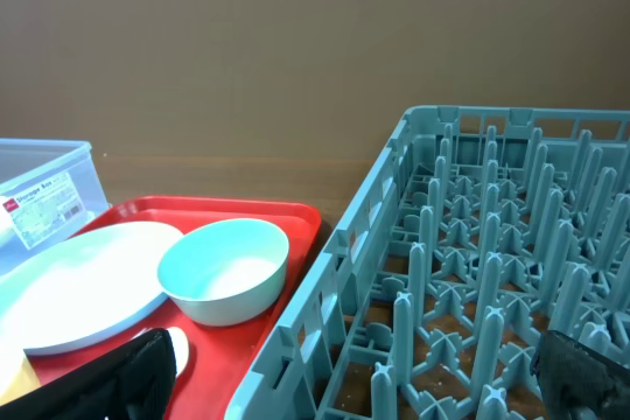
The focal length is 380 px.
Counting only the direction the gripper points, the plate at pixel x=67, y=286 is ahead of the jaw tips by twenty-five centimetres.
Laterally, the plate at pixel x=67, y=286 lies away from the gripper tips by thirty-one centimetres to the left.
